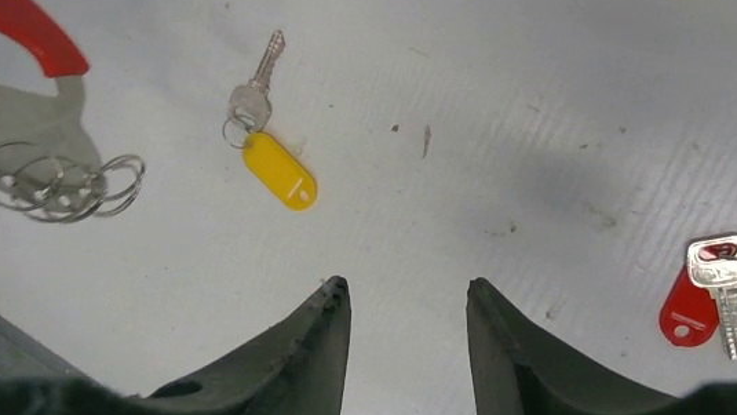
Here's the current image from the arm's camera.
If this photo were flipped horizontally, left to right, would the red-tagged key @ [689, 317] be on the left or right side of the yellow-tagged key @ [269, 160]?
A) left
B) right
A)
To widen the gap between the yellow-tagged key @ [269, 160] and the red-tagged key @ [689, 317] by nudging only the red-tagged key @ [689, 317], which side of the red-tagged key @ [689, 317] do you touch, left or right, in the camera's view?
A) right
B) left
B)
If the image were mistakenly rotated 180 degrees, which side of centre would the small silver key @ [722, 276] land on, left or right?
A) right
B) left
B)
Counting pixel rows from the top of the image, which of the small silver key @ [722, 276] or the yellow-tagged key @ [269, 160] has the lower row index?
A) the yellow-tagged key
B) the small silver key
A)
